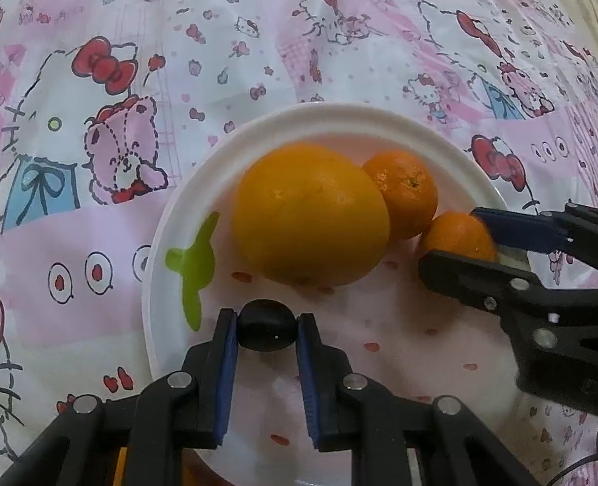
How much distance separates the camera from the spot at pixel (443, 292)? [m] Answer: Roughly 0.125 meters
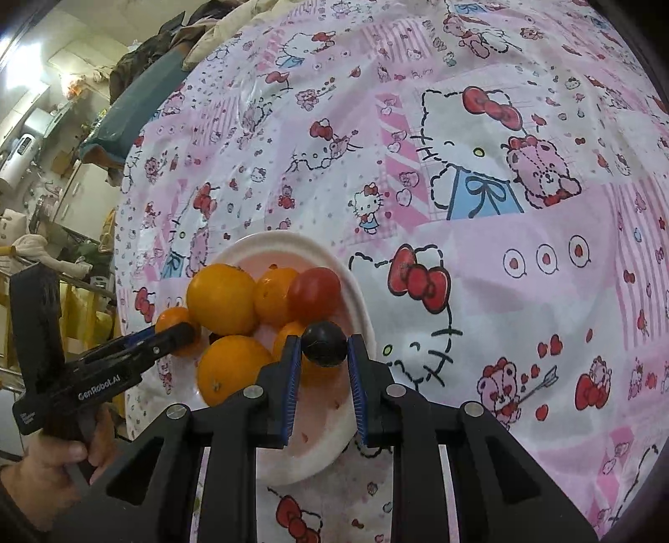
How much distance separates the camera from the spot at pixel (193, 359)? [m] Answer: Roughly 0.223 meters
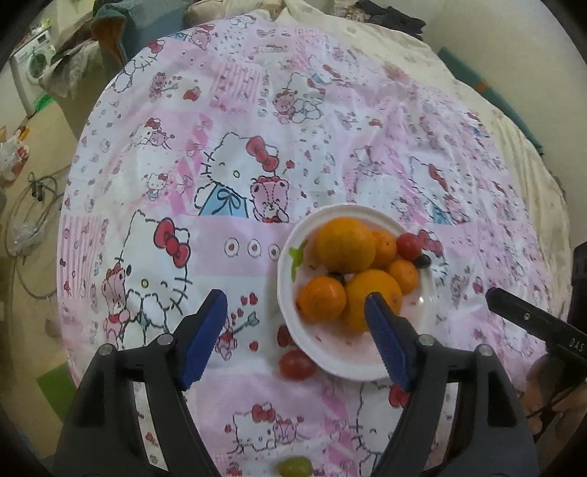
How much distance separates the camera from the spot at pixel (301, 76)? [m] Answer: Roughly 0.346 meters
